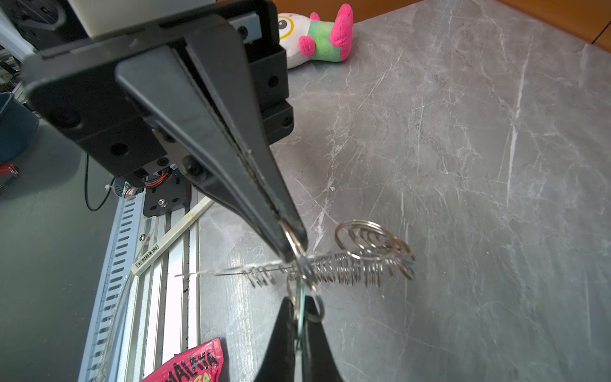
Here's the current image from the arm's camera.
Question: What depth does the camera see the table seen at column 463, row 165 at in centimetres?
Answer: 28.8cm

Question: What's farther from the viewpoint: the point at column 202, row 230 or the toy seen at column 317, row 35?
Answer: The toy seen at column 317, row 35

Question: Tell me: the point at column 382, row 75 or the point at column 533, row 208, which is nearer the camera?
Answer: The point at column 533, row 208

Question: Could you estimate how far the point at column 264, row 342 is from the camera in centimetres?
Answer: 22.1cm

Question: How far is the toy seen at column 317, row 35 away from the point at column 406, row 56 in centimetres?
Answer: 18.4cm

